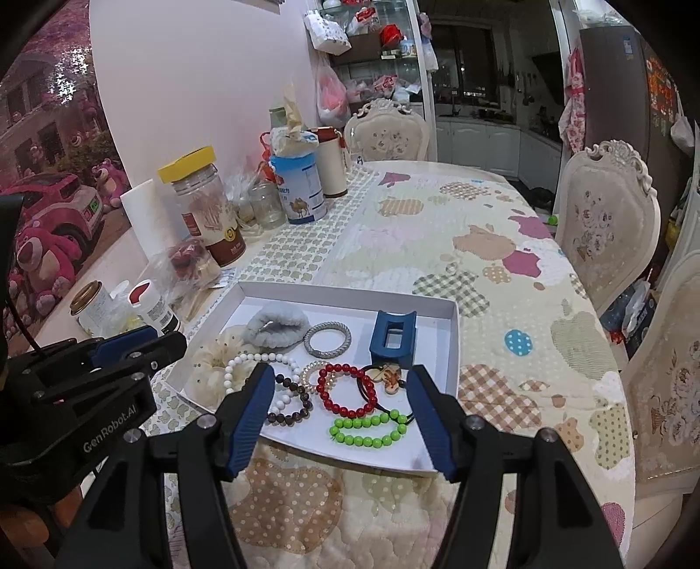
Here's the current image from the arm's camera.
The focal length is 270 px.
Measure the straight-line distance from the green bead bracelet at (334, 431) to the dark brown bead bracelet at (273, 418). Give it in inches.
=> 2.7
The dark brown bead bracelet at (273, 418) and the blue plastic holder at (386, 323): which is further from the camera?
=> blue plastic holder
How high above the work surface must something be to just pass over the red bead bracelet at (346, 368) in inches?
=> 0.7
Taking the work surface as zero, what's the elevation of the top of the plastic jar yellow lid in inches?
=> 9.5
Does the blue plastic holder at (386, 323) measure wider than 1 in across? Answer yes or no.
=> yes
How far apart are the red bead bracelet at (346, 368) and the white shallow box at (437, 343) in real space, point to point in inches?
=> 4.6
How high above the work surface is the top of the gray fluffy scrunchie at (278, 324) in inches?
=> 2.2
